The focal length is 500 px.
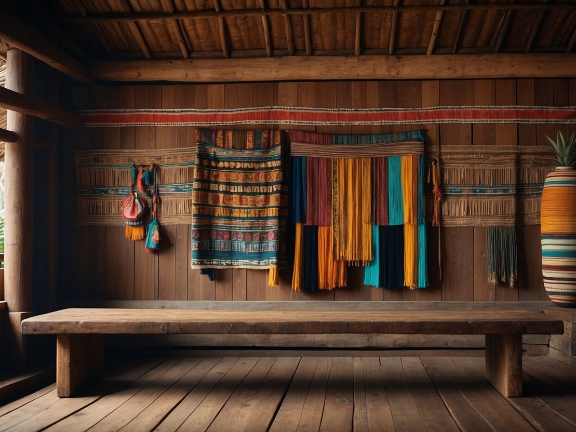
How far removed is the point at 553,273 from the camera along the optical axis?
3838 millimetres

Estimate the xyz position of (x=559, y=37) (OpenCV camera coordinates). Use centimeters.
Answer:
(218, -144, 401)

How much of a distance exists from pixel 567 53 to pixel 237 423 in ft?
12.3

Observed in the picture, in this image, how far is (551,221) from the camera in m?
3.84

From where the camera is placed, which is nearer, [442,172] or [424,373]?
[424,373]

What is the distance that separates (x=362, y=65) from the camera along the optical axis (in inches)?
161

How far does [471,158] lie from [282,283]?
1.89 m

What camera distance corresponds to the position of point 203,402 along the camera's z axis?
291 centimetres

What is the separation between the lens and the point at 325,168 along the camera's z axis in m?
4.16

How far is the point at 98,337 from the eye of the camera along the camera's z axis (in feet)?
10.9

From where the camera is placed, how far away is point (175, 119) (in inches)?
169

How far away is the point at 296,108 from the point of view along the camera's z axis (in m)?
4.23

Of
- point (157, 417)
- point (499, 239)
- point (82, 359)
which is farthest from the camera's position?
point (499, 239)

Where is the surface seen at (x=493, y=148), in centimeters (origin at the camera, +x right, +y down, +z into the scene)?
(170, -56, 413)

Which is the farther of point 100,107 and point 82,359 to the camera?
point 100,107

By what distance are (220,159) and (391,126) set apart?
1474 mm

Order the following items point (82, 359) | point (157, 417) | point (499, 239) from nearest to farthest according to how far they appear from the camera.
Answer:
1. point (157, 417)
2. point (82, 359)
3. point (499, 239)

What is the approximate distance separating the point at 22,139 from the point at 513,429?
355 cm

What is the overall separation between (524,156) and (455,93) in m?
0.77

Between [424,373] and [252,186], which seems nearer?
[424,373]

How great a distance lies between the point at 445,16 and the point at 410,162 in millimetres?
1156

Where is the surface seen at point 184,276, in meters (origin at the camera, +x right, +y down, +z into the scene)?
(-0.88, 0.52, 4.25)

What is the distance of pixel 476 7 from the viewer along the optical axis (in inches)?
144
